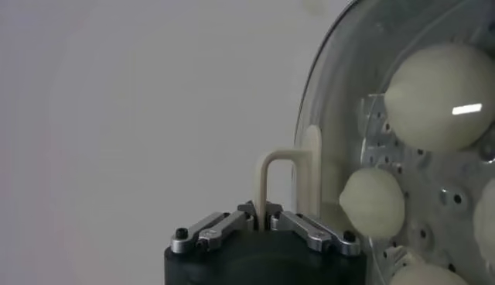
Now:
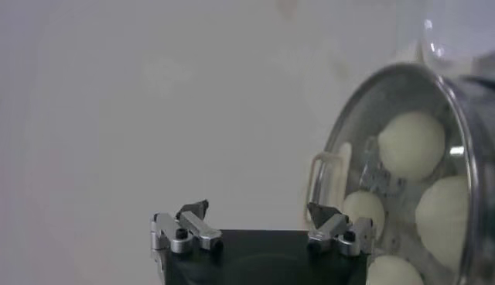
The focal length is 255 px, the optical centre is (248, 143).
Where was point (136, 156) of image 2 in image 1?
[80, 188]
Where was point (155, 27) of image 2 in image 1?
[37, 13]
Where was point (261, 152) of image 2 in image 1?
[227, 132]
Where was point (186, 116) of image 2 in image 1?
[121, 119]
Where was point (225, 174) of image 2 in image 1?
[194, 173]
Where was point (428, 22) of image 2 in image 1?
out of view
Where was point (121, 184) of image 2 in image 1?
[75, 226]
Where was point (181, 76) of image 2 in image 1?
[96, 69]
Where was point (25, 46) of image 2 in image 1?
out of view
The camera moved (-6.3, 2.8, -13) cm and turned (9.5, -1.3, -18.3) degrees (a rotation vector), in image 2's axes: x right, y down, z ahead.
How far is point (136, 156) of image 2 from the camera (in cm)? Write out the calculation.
In image 1: (80, 188)
Lens distortion: small
Corrected for the turn = (80, 188) rotated by (-9.5, 1.3, 18.3) degrees = (72, 176)
Disparity in x = 72 - 136 = -64 px
Pixels from centre = 72 - 248 = -176 px
Depth = (focal length * move right - pixels from centre * move ahead) / disparity = (255 * (-6.3) - (-176) * (-13)) / (-64) = (-1606.5 - 2288) / (-64) = -3894.5 / (-64) = 60.9 cm
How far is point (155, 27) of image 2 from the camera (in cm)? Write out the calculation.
In image 1: (37, 13)
Lens distortion: small
Corrected for the turn = (37, 13) rotated by (-9.5, 1.3, 18.3) degrees = (103, 12)
Disparity in x = 103 - 155 = -52 px
Pixels from centre = 103 - 248 = -145 px
Depth = (focal length * move right - pixels from centre * move ahead) / disparity = (255 * (-6.3) - (-145) * (-13)) / (-52) = (-1606.5 - 1885) / (-52) = -3491.5 / (-52) = 67.1 cm
